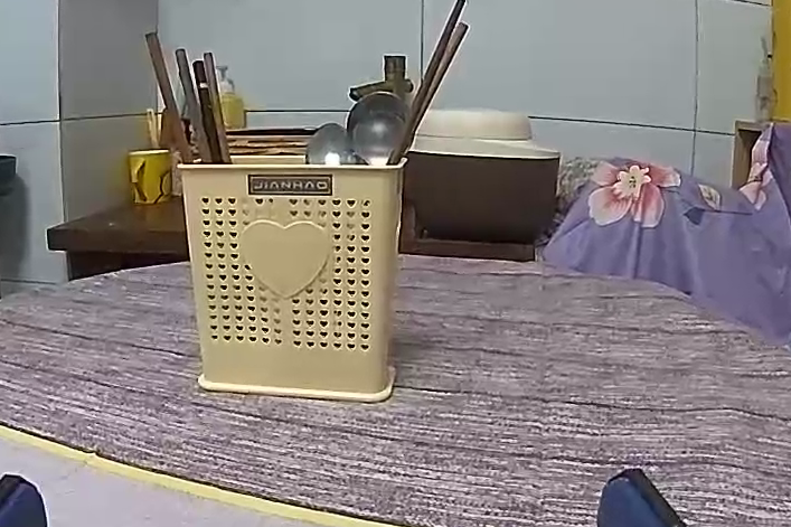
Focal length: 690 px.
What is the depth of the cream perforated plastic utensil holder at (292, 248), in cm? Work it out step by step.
True size ≈ 13.3 cm
Edges: (193, 275), (395, 283)
Apparent size = sqrt((395 - 193)^2 + (283 - 275)^2) = 202 px
Depth = focal length * true size / apparent size = 690 * 13.3 / 202 = 45.4 cm
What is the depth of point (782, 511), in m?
0.287
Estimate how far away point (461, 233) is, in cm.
97.6
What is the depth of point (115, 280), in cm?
75.8
